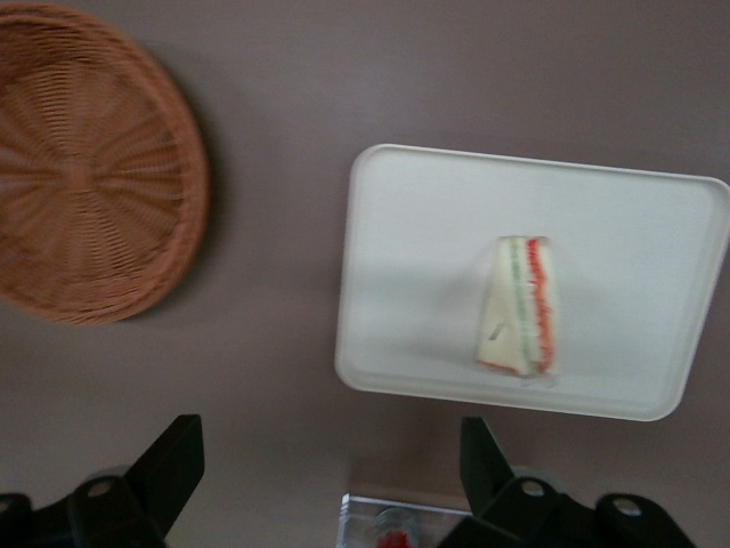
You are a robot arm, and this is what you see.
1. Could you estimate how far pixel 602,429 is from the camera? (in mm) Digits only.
499
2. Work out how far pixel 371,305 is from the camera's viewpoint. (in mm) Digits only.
480
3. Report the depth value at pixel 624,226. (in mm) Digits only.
444
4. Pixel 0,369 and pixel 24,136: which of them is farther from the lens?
pixel 0,369
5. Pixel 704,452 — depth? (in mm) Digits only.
498
